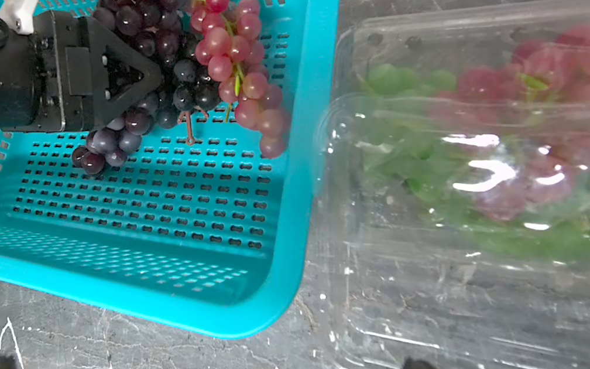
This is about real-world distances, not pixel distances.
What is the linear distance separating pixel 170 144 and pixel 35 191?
140mm

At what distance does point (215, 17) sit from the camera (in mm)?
277

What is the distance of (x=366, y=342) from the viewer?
0.854ft

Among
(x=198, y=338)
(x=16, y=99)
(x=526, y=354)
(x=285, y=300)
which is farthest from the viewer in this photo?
(x=198, y=338)

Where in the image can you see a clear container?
(554, 117)

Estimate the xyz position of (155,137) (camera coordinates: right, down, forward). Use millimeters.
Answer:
(-120, -37, 317)

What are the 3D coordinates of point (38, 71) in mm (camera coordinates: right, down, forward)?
(-152, -62, 205)

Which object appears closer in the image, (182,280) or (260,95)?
(182,280)

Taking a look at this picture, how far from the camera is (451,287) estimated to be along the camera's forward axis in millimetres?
261

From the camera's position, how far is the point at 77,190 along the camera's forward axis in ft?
1.033

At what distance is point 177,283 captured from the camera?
197 millimetres

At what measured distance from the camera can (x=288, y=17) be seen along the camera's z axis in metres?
0.321

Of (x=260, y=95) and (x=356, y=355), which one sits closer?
(x=356, y=355)

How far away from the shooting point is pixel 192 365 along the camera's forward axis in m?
0.273

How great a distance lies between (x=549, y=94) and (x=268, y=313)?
162 millimetres

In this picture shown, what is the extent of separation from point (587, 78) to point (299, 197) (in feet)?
0.465

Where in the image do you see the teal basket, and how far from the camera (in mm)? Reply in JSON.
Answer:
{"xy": [98, 269], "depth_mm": 204}

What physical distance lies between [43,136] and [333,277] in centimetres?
29.5

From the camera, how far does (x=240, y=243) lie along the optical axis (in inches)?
11.13
